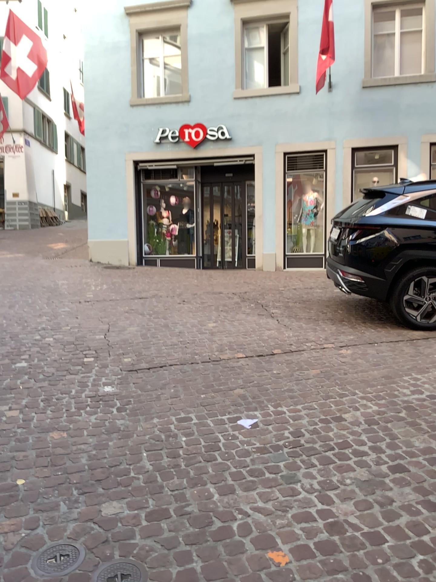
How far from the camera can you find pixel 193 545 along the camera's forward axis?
1.99 meters

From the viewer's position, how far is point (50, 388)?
3658 mm

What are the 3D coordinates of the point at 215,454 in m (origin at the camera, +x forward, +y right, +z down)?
(2.71, -0.02, 0.93)

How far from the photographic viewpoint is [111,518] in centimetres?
217

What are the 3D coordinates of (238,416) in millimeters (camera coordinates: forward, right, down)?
(3195, 129, 838)

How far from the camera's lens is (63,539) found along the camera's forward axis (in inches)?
80.3

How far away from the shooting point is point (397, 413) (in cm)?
319

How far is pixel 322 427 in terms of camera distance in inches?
119

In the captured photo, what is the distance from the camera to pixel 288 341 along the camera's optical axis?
4879mm

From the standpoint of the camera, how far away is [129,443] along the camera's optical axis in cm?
284

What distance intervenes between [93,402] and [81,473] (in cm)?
93

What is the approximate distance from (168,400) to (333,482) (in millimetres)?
1410

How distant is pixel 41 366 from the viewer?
4129 millimetres

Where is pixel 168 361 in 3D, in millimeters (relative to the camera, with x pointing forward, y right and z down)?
(4281, -451, 640)

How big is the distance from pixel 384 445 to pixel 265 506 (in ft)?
3.03

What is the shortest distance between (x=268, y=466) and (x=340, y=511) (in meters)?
0.48
